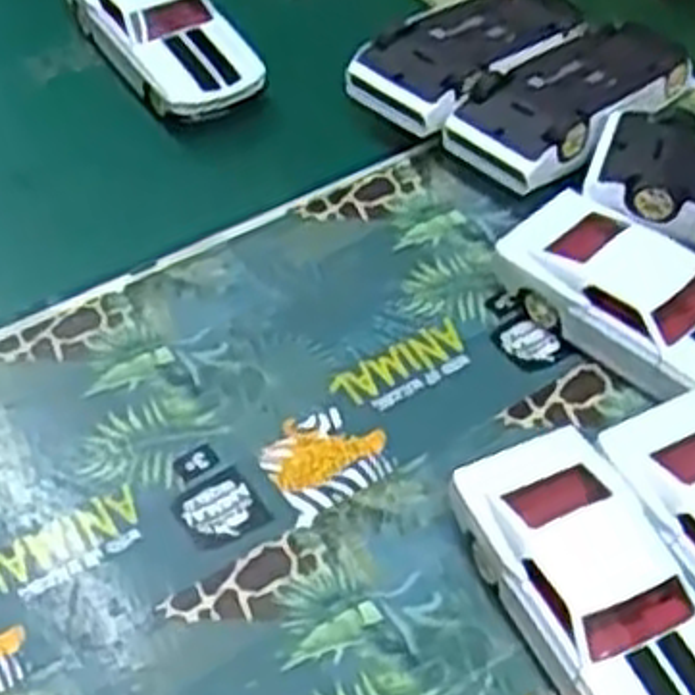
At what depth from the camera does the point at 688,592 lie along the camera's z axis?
1.272 feet

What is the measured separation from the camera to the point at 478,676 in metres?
0.399

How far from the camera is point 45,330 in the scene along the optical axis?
0.505m

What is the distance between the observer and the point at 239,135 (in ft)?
1.990

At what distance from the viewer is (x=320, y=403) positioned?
478 millimetres

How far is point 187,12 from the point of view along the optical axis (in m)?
0.602

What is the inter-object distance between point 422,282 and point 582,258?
2.77 inches

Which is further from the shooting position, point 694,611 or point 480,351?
point 480,351

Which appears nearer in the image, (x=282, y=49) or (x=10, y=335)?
(x=10, y=335)

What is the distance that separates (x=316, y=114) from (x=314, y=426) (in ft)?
0.640

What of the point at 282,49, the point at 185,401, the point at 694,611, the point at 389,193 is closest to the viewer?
the point at 694,611

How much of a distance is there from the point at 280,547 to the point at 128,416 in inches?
3.29

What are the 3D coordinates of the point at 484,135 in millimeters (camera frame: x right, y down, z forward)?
(58, -90, 533)

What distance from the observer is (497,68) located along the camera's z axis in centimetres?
55.4

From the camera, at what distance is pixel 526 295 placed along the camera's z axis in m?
0.498

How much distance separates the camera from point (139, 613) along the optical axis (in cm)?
41.8

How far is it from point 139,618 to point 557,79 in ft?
0.982

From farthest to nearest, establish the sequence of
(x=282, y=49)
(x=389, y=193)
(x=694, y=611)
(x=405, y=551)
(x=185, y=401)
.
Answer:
(x=282, y=49) → (x=389, y=193) → (x=185, y=401) → (x=405, y=551) → (x=694, y=611)

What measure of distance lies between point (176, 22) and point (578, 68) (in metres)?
0.188

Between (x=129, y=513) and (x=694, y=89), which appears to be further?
(x=694, y=89)

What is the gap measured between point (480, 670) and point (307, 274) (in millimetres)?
194

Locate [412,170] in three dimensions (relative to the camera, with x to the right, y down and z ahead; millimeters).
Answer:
(30, -80, 567)

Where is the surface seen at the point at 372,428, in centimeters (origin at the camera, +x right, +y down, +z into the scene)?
(0.9, 3.0, 47.1)
